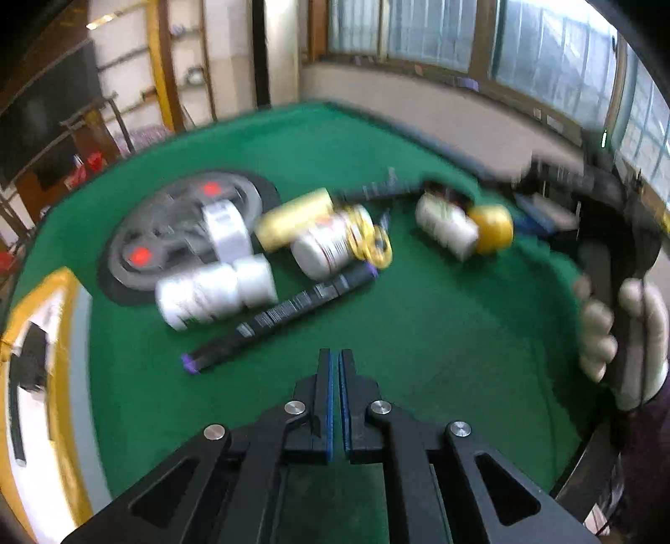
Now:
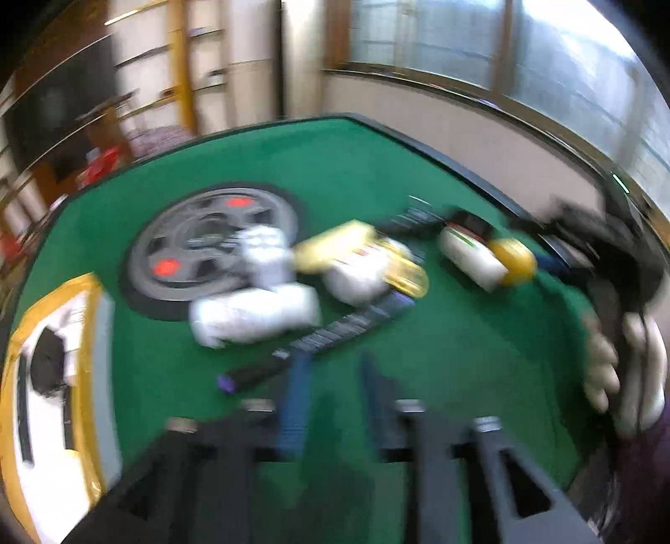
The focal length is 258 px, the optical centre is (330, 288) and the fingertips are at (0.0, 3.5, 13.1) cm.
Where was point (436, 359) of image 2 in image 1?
[407, 331]
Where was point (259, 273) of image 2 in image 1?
[217, 249]
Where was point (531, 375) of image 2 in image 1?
[516, 348]
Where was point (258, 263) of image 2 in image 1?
[215, 239]
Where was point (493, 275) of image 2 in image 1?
[465, 241]
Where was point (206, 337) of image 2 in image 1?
[169, 319]
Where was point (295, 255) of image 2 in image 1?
[255, 229]
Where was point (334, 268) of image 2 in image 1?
[296, 240]
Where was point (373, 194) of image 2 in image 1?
[348, 174]
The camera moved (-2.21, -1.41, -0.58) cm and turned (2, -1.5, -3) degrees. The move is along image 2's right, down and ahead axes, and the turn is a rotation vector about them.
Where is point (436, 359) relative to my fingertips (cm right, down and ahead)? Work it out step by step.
In image 1: (407, 331)
Lens distortion: too large to triangulate
Depth ≈ 17.7 cm
Right of the camera ≈ 7.9 cm
Down from the camera ≈ 5.3 cm
From the fingertips = (right, down, depth) − fingertips = (7.9, 5.3, 17.7) − (0.0, 3.5, 13.1) = (7.9, 1.8, 4.6) cm
Would closing now pinch that exact spot? no
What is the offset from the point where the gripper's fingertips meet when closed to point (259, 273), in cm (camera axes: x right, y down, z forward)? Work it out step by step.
In image 1: (217, 249)
Lens distortion: too large to triangulate
Depth ≈ 17.5 cm
Right of the camera ≈ -5.0 cm
Down from the camera ≈ -1.1 cm
From the fingertips = (right, down, depth) − fingertips = (-5.0, -1.1, 17.5) − (0.0, 3.5, 13.1) = (-5.0, -4.6, 4.4) cm
Would closing now pinch that exact spot? no
